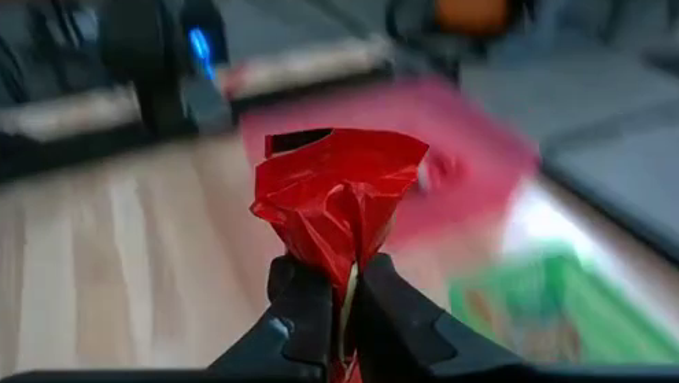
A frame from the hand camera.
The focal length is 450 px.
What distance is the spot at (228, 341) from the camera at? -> 34.4 cm.
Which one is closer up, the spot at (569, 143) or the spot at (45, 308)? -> The spot at (45, 308).
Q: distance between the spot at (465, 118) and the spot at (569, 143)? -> 185.4 cm.
